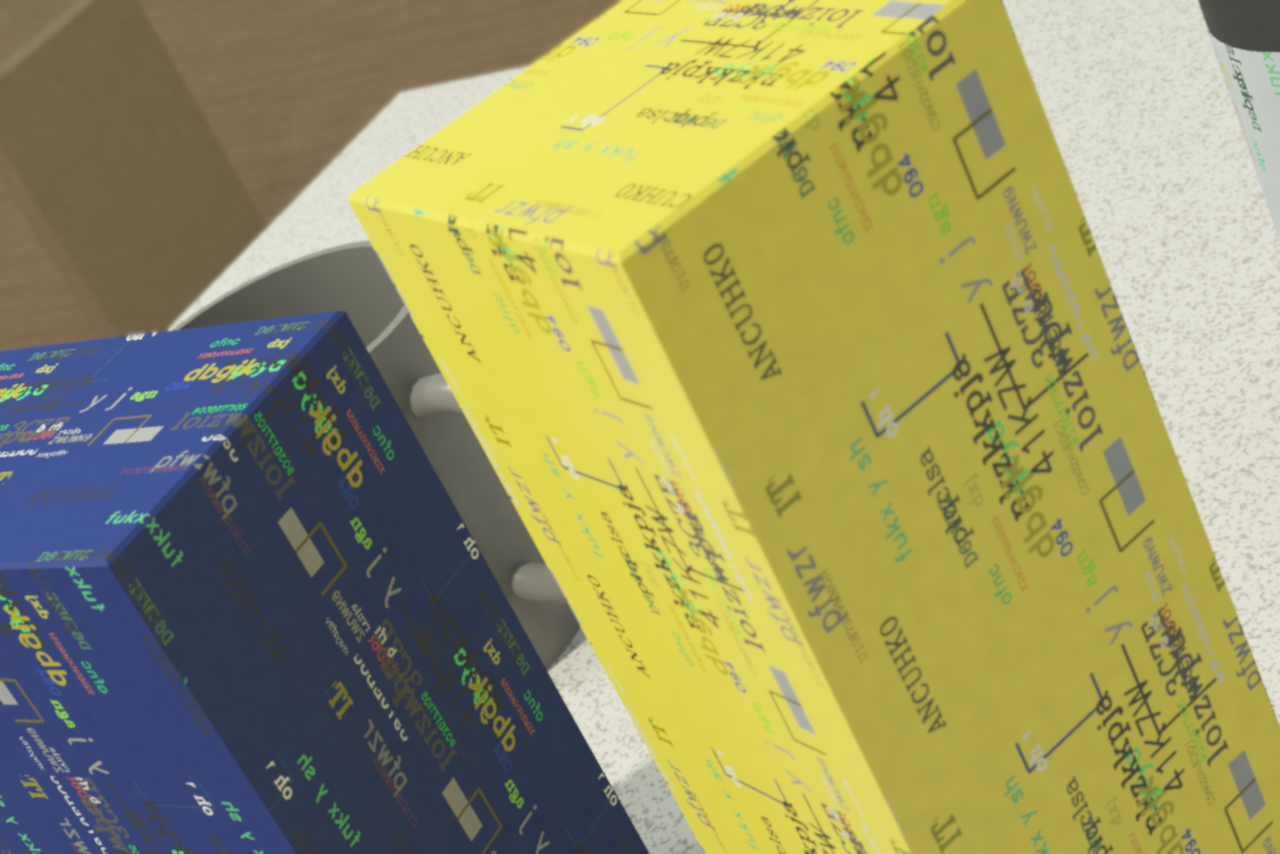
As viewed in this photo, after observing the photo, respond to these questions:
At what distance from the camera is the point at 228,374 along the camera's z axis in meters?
0.402

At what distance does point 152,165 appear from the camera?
10.194 ft

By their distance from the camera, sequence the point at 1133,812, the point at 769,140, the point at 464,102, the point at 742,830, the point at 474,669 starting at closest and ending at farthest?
1. the point at 769,140
2. the point at 1133,812
3. the point at 742,830
4. the point at 474,669
5. the point at 464,102

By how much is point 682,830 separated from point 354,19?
3659 millimetres

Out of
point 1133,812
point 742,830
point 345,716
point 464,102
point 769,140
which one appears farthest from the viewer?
point 464,102

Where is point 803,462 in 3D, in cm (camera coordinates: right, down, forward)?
(1.9, 0.4, 28.7)

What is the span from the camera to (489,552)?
0.593 meters

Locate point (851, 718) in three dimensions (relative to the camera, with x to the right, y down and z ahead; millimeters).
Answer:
(26, 36, 299)

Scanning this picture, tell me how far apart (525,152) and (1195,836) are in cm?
13.5

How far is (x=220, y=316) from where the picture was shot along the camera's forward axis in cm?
63.3

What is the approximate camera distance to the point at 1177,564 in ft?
1.073

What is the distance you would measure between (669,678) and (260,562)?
8.2 cm

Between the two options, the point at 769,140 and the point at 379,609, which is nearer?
the point at 769,140

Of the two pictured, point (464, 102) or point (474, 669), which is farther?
point (464, 102)

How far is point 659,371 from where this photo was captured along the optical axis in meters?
0.277

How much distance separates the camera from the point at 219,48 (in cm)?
427.6

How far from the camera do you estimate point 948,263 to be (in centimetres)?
29.4

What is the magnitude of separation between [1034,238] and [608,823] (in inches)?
7.46

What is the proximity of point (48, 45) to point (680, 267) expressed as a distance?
2.844 m

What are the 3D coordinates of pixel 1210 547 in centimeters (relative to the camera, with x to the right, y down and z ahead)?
(7.8, 1.6, 33.0)

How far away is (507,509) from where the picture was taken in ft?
1.961

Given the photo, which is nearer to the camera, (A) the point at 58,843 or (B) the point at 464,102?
(A) the point at 58,843

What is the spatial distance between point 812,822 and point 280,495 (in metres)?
0.111
